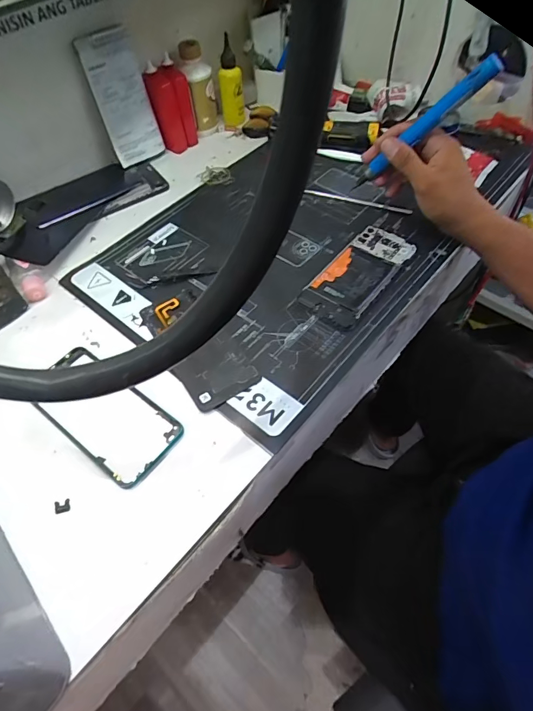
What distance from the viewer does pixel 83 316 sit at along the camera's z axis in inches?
18.77

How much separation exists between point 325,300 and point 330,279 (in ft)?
0.118

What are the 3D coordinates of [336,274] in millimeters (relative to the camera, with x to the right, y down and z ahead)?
(80, -92, 488)

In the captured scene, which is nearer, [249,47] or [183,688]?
[249,47]

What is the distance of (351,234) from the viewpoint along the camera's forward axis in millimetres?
535

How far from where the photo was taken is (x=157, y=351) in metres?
0.196

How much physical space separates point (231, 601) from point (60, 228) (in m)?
0.870

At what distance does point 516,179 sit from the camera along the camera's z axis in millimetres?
581

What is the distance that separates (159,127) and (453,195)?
0.430 metres

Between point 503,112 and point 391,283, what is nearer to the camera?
point 391,283

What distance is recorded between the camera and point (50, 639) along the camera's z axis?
0.303 m

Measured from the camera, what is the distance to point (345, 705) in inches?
16.29

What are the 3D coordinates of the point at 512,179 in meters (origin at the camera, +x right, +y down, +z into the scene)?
(0.334, -0.239, 0.581)

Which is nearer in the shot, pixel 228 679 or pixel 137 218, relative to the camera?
pixel 137 218

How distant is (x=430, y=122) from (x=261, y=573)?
0.954 m

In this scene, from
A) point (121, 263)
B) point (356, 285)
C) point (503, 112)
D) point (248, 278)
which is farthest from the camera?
point (503, 112)

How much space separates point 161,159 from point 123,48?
0.454ft

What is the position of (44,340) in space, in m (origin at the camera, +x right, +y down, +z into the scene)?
(-0.242, -0.016, 0.467)

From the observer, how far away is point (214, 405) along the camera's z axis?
1.329 feet

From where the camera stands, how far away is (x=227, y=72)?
2.046 feet

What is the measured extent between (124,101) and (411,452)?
694 millimetres

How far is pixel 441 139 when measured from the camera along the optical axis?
1.526ft

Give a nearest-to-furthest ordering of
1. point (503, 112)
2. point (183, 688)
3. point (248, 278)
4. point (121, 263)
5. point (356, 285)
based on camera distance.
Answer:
point (248, 278) → point (356, 285) → point (121, 263) → point (503, 112) → point (183, 688)
